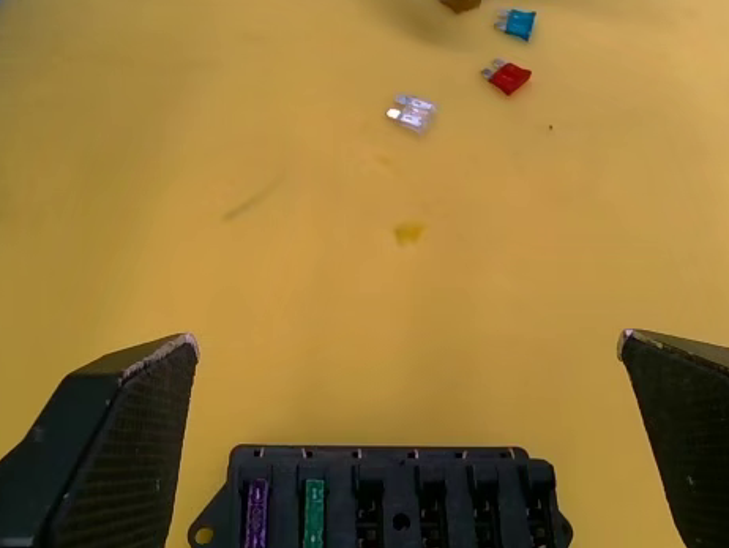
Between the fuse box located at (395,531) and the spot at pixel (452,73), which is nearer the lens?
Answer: The fuse box located at (395,531).
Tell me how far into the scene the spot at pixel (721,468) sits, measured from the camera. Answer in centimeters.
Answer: 7.6 centimeters.
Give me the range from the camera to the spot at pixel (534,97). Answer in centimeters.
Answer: 30.0 centimeters.
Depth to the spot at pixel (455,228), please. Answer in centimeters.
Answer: 25.1 centimeters.
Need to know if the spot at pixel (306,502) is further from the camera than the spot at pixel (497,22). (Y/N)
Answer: N.
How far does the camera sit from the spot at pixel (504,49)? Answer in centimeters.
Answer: 31.4 centimeters.
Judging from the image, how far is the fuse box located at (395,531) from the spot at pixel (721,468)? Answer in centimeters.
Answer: 10.2 centimeters.
